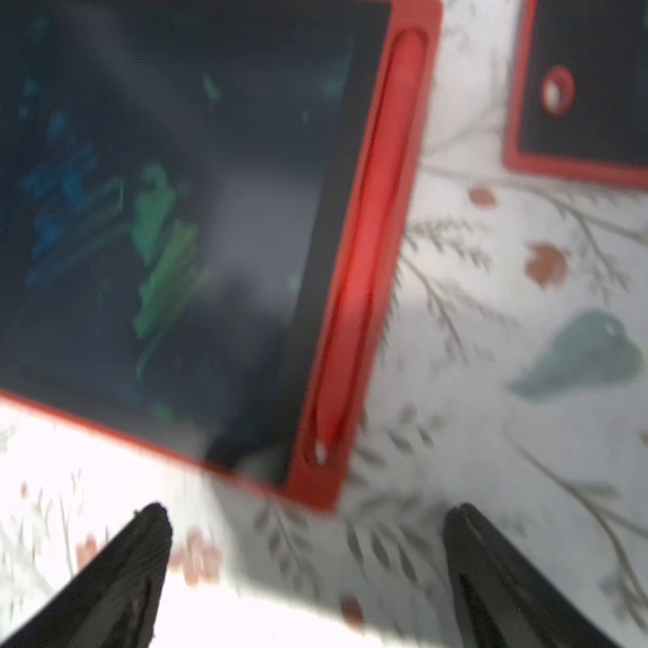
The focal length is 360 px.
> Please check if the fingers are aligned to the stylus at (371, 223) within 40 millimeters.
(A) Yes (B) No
B
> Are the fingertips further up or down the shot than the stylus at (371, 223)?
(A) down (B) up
A
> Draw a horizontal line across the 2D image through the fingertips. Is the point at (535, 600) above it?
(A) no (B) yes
A
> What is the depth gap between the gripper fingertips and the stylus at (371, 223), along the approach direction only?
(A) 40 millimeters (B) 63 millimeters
A
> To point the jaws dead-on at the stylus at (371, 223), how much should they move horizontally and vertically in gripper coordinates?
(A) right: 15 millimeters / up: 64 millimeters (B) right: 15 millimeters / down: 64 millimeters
A
